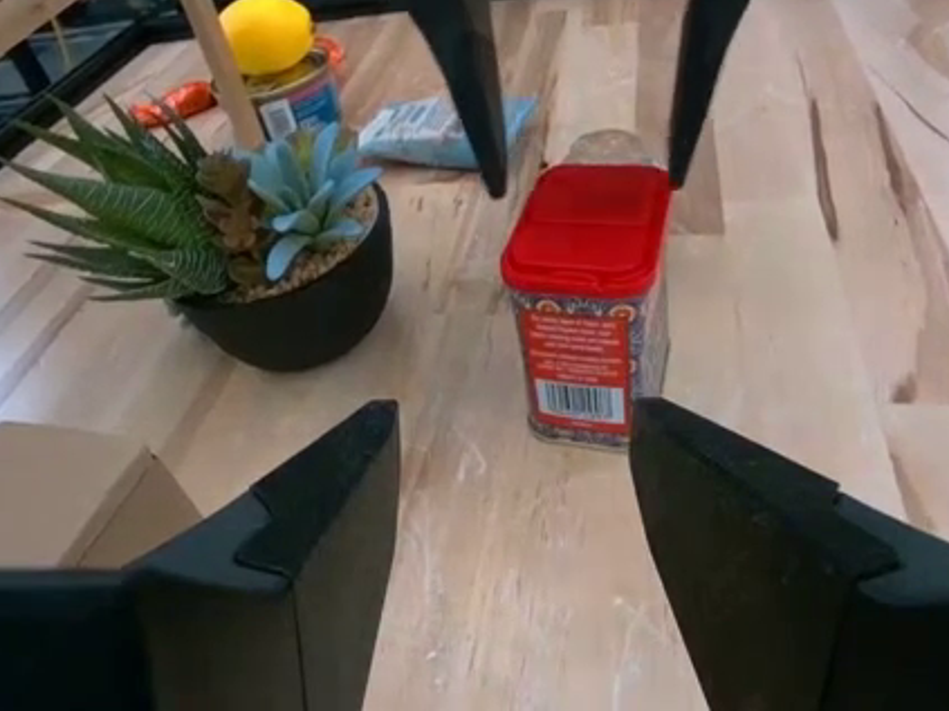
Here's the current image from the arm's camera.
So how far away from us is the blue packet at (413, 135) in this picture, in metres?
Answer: 0.442 metres
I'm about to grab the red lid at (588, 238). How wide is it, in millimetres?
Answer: 47 millimetres
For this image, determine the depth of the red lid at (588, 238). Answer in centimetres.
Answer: 22.9 centimetres
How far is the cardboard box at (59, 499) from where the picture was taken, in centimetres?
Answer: 15.6 centimetres
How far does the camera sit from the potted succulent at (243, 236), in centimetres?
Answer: 27.1 centimetres
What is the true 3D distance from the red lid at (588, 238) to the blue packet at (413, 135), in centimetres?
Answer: 23.7 centimetres
